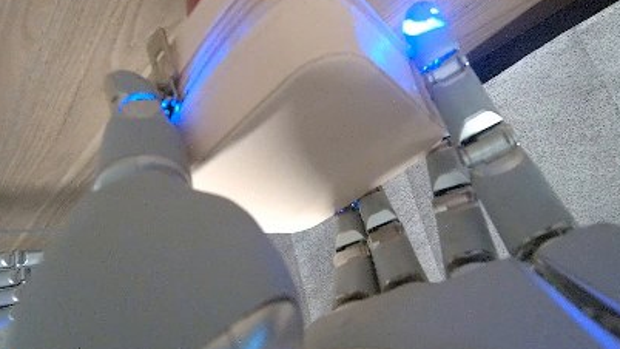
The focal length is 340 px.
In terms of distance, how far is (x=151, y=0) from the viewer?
0.890 ft

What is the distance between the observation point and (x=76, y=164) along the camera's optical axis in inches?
17.53

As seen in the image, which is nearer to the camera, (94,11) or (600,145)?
(94,11)

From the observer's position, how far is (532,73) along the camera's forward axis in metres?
0.369

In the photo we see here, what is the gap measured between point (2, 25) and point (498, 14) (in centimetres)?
46.1

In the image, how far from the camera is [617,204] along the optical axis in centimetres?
31.2

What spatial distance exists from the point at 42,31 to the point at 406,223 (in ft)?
1.346

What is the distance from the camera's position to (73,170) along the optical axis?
45.7 cm

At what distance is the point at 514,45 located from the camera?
423 millimetres

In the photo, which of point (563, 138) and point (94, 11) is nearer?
point (94, 11)

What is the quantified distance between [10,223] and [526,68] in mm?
756

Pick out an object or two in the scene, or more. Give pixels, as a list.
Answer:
- box [292,87]

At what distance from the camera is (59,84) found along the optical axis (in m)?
0.323

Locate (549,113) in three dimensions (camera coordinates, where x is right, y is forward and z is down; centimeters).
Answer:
(25.1, 35.6, -5.8)

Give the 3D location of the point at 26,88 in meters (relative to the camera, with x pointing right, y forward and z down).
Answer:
(-0.254, 0.319, -0.070)

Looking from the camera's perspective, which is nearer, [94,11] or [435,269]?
[94,11]

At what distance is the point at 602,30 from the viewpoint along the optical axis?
331 mm

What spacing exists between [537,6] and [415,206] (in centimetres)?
25.0
